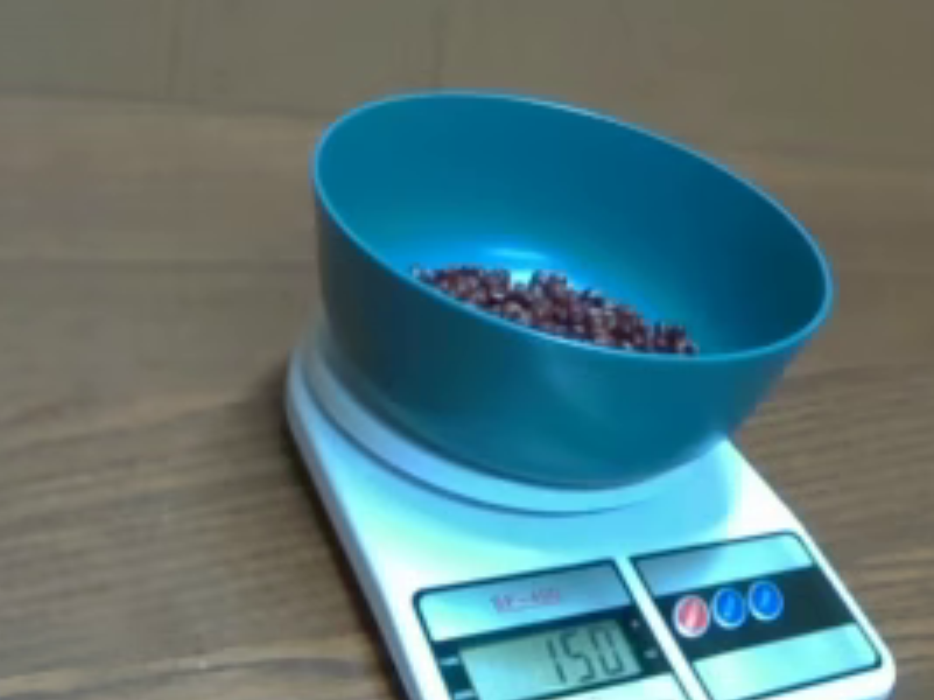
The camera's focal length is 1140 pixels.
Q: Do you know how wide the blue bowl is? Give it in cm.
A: around 13.5 cm
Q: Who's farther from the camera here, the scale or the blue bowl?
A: the blue bowl
